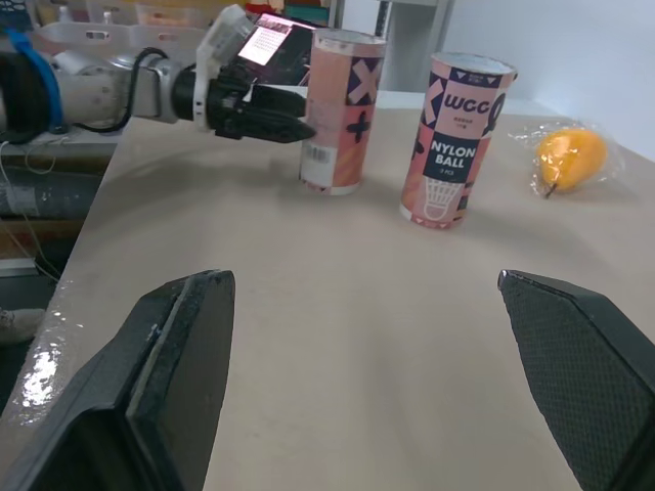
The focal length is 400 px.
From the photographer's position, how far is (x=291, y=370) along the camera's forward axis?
23.6 cm

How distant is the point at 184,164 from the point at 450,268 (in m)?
0.29

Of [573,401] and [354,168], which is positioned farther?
[354,168]

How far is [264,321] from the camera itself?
0.26 metres

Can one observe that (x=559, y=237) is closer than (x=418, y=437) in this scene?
No

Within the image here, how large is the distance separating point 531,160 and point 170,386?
60.2cm

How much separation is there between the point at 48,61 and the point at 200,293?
382 millimetres

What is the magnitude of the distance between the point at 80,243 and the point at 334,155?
0.23 metres

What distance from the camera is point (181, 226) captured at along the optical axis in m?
0.34

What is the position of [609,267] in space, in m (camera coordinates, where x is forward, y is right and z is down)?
(0.368, 0.259, 0.018)

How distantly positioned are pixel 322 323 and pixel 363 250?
0.09 m

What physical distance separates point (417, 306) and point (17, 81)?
36.1 centimetres

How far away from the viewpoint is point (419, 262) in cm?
33.5

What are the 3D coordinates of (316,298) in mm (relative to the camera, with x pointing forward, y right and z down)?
(288, -9, 36)

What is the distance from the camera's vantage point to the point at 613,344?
0.07 meters

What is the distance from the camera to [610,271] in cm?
36.2

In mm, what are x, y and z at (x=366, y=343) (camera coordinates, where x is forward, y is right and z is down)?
(260, 24, 62)

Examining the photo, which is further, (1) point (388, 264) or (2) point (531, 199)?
(2) point (531, 199)

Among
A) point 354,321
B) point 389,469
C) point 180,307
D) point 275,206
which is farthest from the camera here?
point 275,206

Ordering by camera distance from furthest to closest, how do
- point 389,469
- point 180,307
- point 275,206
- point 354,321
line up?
point 275,206 → point 354,321 → point 389,469 → point 180,307

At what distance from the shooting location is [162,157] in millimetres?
429

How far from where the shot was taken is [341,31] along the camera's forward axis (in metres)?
0.36

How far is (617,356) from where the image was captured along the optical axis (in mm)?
63
